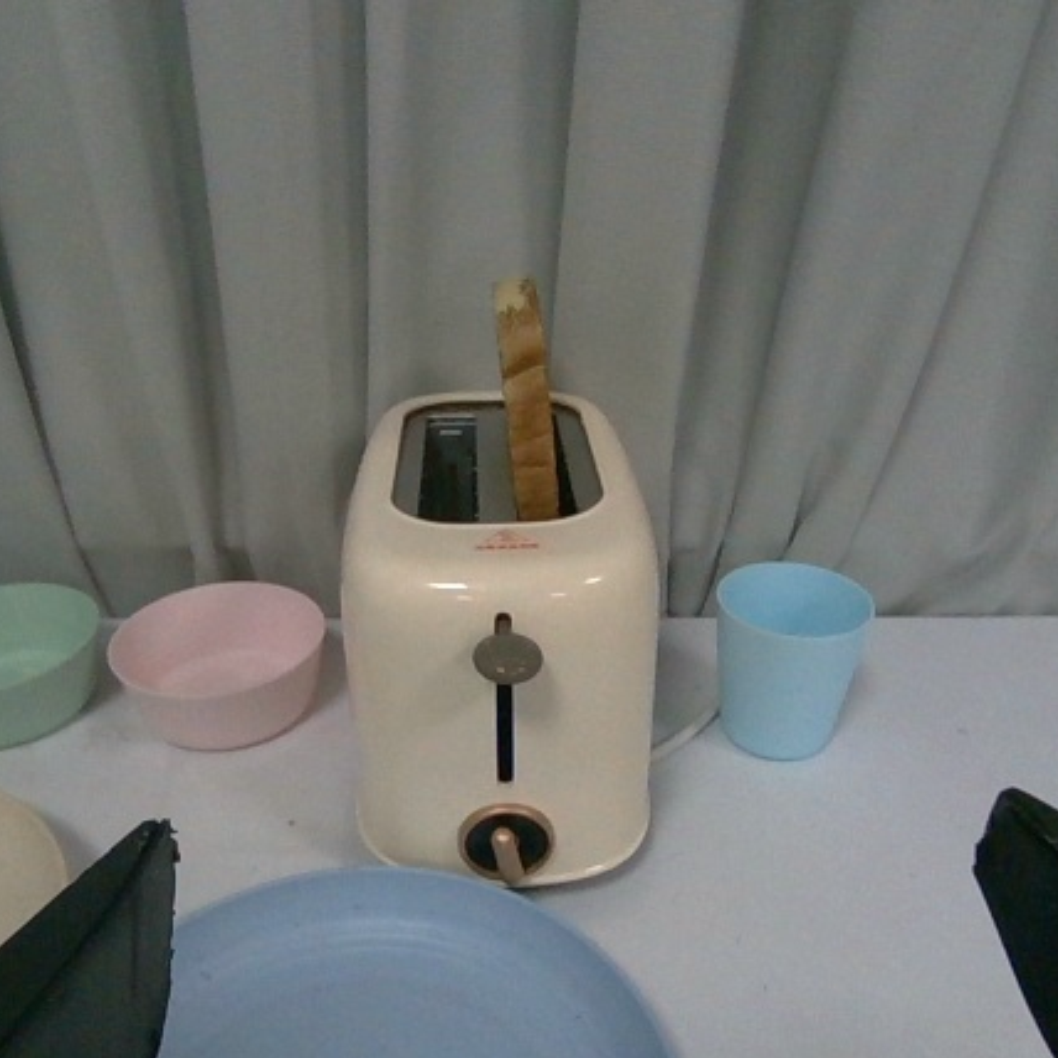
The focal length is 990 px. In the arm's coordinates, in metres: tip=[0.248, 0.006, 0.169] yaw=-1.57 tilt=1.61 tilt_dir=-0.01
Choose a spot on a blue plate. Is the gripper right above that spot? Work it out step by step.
Blue plate: pixel (396, 1041)
Where the gripper would land: below the image
Gap right in the image ~ -0.038 m
Gap up in the image ~ 0.170 m
Image right, in the arm's axes = (cos(yaw), sin(yaw)) = (cos(-1.57), sin(-1.57)) = (0.001, -1.000)
Image up, in the arm's axes = (-sin(yaw), cos(yaw)) = (1.000, 0.001)
Move = gap right * image right + gap up * image up = -0.038 * (0.001, -1.000) + 0.170 * (1.000, 0.001) = (0.170, 0.038) m
New position = tip + move = (0.248, 0.006) + (0.170, 0.038) = (0.418, 0.044) m
Distance to move = sqrt(0.170**2 + 0.038**2) = 0.174 m
Lined up (within 0.02 m)? 0.174 >= 0.02, so no
